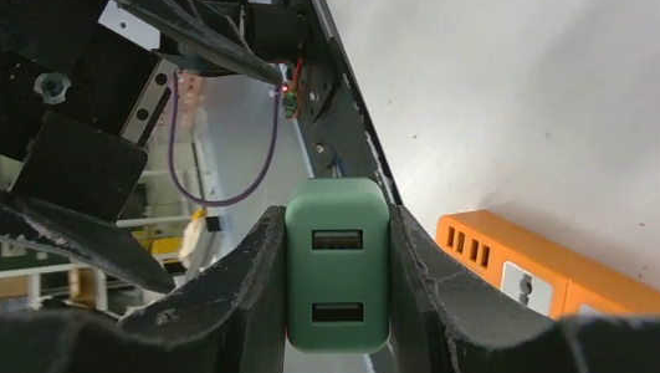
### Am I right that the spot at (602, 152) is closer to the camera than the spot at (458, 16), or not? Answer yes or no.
Yes.

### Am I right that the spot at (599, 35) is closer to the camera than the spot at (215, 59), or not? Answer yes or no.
No.

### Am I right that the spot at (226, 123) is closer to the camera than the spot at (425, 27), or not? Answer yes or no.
No.

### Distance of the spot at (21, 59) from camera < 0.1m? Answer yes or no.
No.

